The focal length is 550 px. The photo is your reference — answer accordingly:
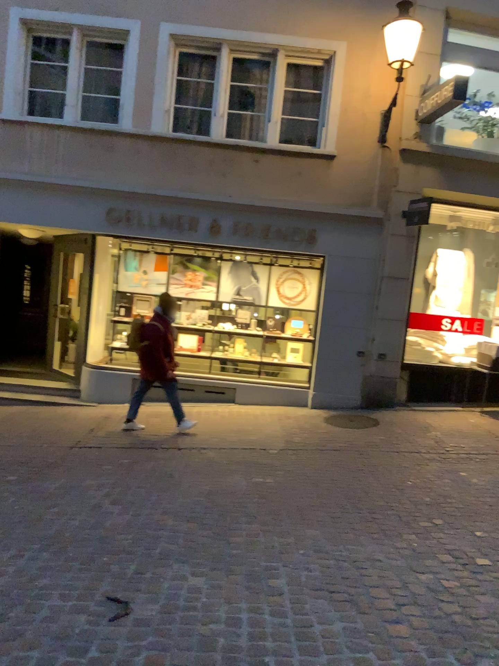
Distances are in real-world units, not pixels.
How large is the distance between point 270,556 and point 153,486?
157 cm

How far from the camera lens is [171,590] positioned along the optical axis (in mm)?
2791

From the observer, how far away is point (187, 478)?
15.7 feet

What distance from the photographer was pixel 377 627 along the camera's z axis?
2.52 m

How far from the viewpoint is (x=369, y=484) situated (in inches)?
186

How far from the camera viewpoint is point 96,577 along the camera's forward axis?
9.56 feet

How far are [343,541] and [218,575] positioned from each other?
3.03 ft

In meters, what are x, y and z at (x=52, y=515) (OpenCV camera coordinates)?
(-1.35, 1.30, 3.81)

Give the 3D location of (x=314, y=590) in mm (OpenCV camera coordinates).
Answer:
(338, 1356, 2834)

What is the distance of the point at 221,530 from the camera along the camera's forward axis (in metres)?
3.63

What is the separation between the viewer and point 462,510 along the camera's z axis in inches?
162

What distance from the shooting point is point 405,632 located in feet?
8.15

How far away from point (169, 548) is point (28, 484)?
5.95 feet

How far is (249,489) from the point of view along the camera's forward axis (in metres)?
4.55

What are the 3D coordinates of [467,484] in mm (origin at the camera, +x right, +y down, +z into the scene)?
(1895, 1366, 4781)
